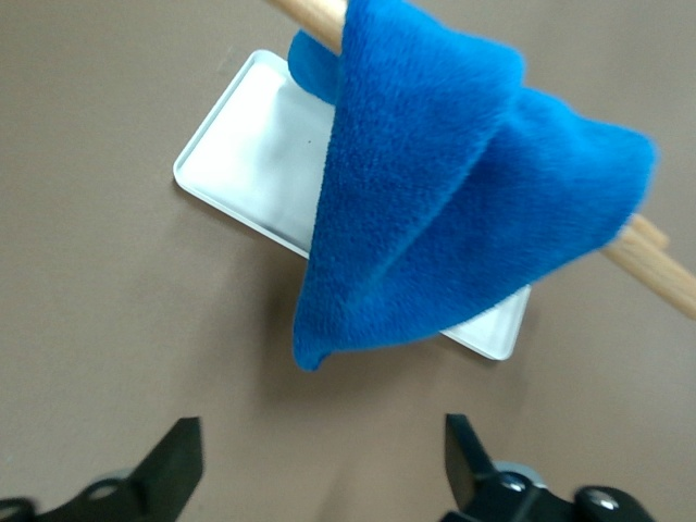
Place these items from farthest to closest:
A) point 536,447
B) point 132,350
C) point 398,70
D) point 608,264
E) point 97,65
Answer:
point 608,264 → point 536,447 → point 97,65 → point 132,350 → point 398,70

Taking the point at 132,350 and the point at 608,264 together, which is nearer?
the point at 132,350

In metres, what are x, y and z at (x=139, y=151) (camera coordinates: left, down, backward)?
(0.116, -0.063, -0.230)

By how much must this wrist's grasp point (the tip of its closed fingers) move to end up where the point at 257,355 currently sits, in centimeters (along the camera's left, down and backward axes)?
(4.1, -1.3, -6.6)

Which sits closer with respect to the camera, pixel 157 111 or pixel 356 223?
pixel 356 223

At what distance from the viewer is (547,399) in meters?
0.293

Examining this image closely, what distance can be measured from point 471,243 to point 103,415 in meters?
0.187

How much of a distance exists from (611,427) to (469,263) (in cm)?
24.9

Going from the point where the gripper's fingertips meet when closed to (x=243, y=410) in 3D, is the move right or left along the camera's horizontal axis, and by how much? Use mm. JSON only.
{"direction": "left", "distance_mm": 47}

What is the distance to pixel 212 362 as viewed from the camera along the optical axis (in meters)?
0.222

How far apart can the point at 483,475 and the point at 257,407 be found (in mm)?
143

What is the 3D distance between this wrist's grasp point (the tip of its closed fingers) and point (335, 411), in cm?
7.8

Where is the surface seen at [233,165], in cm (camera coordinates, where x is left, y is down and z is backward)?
(6.9, -5.8, -24.4)

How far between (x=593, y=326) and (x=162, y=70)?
1.132 ft

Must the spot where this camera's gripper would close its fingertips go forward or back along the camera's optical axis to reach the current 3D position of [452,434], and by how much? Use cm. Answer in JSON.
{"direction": "back", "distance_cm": 2.9}

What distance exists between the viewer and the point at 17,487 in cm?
18.4

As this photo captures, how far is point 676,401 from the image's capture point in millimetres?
336

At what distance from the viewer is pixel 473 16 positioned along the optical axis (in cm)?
34.3

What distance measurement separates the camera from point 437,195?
0.131m

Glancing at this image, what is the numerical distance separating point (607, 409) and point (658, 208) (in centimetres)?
19.3

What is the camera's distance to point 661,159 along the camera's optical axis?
15.49 inches

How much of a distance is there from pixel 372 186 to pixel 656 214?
360 mm

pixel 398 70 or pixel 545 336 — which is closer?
pixel 398 70

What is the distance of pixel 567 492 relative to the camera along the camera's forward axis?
0.927 ft

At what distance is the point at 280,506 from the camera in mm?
219

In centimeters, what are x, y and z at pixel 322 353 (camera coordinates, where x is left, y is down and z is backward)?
(1.1, 3.5, -16.5)

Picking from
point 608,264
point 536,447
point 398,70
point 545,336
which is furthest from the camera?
point 608,264
